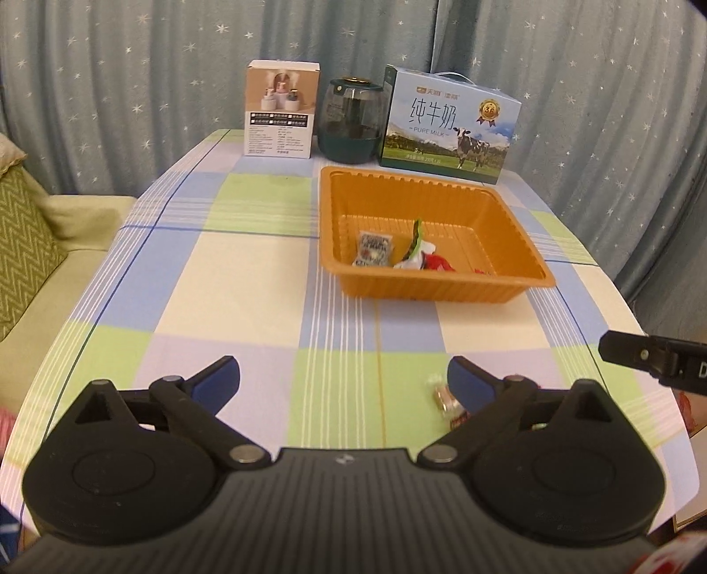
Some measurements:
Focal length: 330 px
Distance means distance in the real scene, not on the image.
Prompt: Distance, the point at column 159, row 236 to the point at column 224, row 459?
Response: Looks like 418 millimetres.

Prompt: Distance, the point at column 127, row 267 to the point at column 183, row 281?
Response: Looks like 87 millimetres.

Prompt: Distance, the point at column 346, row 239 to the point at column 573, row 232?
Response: Looks like 1132 millimetres.

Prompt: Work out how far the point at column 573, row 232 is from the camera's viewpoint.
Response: It's roughly 1081 millimetres from the lens.

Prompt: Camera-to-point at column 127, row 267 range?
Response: The camera is 346 millimetres from the point at column 127, row 267.

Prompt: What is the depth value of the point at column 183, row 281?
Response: That's 347 millimetres.

